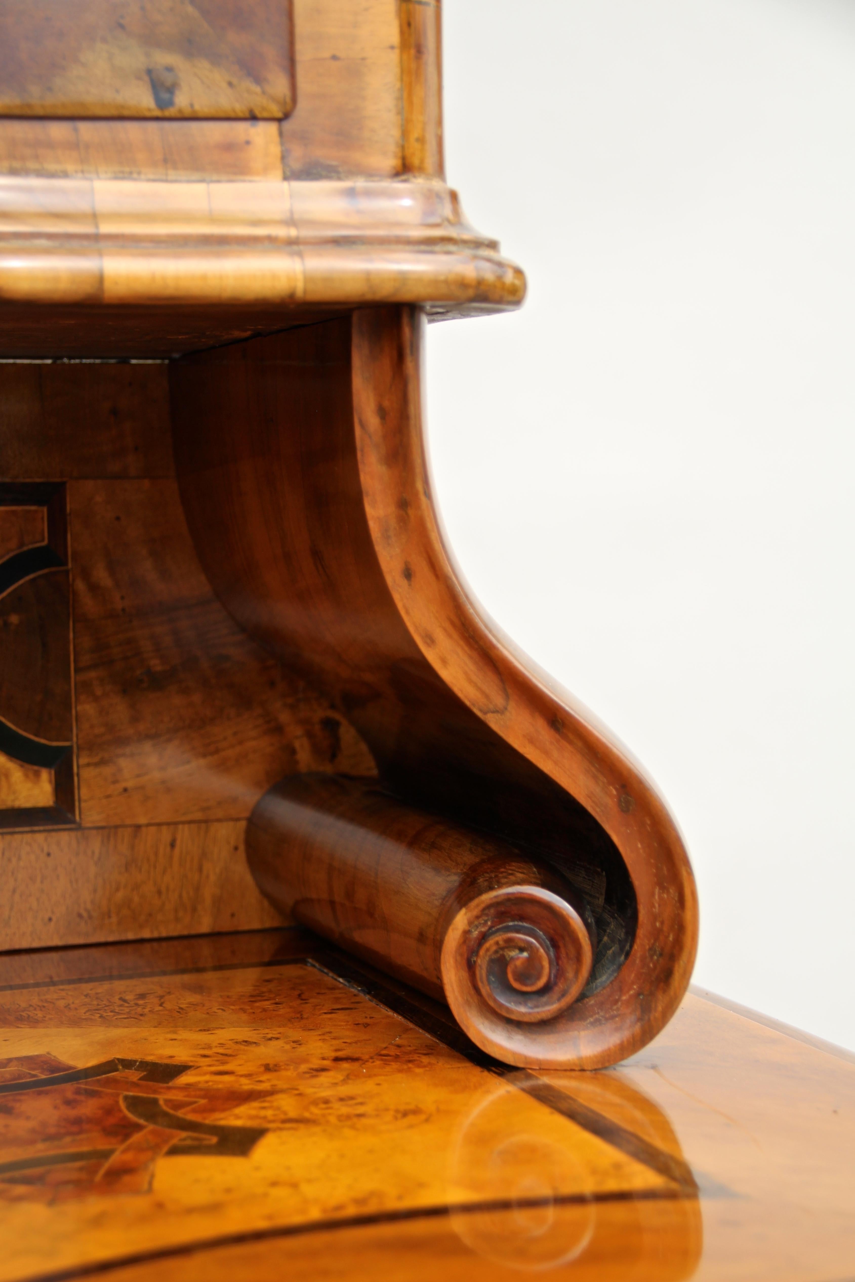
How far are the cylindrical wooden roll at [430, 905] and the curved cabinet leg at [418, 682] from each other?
Straight-line distance, the cylindrical wooden roll at [430, 905] to the curved cabinet leg at [418, 682]: 6.3cm.

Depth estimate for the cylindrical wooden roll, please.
The camera is separated from the cylindrical wooden roll by 57.0cm.

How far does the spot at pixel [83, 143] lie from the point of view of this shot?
Relative to the camera, the spot at pixel [83, 143] sits at a depth of 49.8cm.

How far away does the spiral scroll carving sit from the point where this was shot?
The range from the camera to the spiral scroll carving is 54.6cm.

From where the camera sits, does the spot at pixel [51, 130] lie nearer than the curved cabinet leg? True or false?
true

